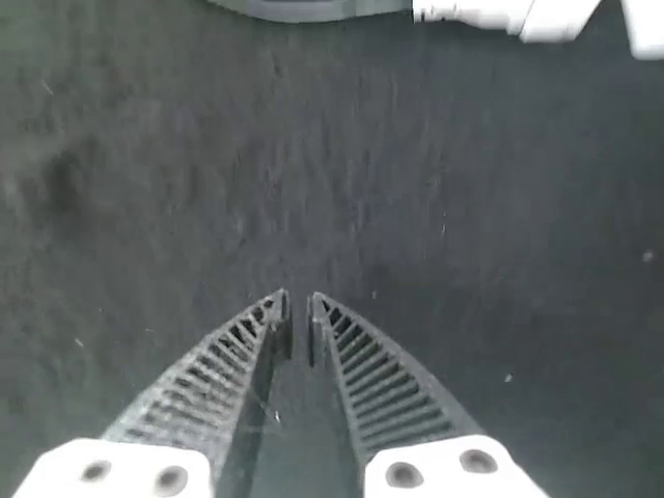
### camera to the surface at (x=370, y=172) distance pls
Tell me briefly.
The camera sees the surface at (x=370, y=172) at a depth of 0.155 metres.

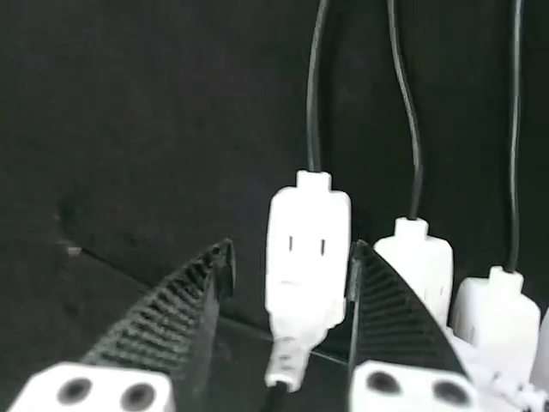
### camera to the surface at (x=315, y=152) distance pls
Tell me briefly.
The camera sees the surface at (x=315, y=152) at a depth of 0.150 metres.

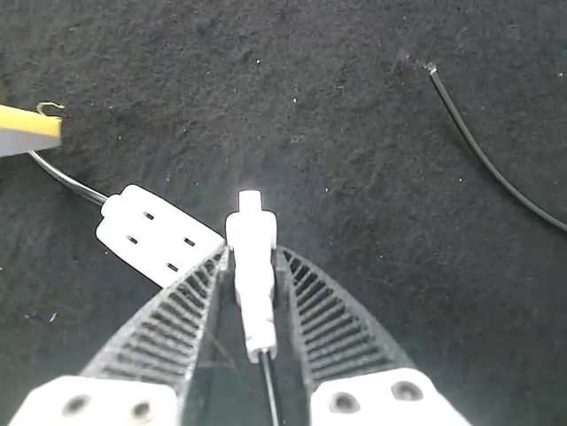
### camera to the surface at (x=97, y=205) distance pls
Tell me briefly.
The camera sees the surface at (x=97, y=205) at a depth of 0.192 metres.

